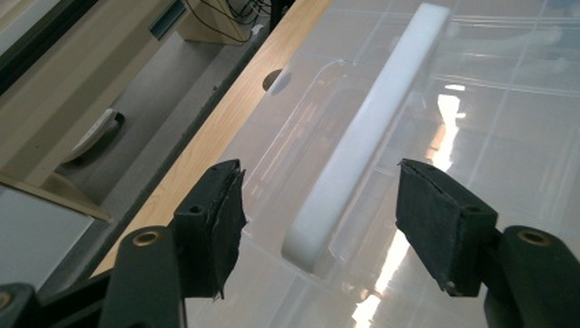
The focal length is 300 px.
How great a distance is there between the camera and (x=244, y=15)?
5.605 ft

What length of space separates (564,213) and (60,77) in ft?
4.661

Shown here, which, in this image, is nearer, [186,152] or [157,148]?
[186,152]

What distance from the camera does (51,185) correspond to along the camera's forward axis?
1.295 m

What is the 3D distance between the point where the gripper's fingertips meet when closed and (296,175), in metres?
0.265

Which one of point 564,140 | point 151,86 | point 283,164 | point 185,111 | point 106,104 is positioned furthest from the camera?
point 151,86

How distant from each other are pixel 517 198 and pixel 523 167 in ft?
0.110

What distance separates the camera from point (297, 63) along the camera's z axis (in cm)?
48.7

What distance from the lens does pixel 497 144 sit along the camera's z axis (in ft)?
0.989

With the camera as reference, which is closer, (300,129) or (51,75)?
(300,129)

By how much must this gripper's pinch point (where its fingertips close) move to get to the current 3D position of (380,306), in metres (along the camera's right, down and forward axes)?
(0.073, 0.125, 0.157)

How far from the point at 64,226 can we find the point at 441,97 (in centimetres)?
145.9

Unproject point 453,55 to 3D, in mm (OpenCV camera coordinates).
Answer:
(210, -138, 377)

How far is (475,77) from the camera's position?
35.0 cm

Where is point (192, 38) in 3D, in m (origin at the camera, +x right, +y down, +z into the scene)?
(-0.623, -0.795, 1.889)

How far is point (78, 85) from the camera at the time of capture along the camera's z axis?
1.143m

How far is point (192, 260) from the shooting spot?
73mm

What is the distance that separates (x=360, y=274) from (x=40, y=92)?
1286 mm

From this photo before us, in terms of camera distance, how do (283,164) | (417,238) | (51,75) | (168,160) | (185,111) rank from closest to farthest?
(417,238) < (283,164) < (51,75) < (168,160) < (185,111)

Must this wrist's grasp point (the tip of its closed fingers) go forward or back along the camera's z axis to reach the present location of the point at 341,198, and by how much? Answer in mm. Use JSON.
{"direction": "back", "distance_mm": 18}

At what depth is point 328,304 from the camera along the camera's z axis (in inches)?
11.34

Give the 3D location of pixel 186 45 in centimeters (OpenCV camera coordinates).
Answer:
(-66.5, -75.9, 191.0)

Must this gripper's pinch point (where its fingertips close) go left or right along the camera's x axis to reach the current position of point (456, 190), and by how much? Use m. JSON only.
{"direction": "right", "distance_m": 0.034}

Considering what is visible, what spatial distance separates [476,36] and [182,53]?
1.837m

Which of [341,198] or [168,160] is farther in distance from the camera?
[168,160]

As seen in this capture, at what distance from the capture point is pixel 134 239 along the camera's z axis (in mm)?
66

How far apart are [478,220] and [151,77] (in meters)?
2.119
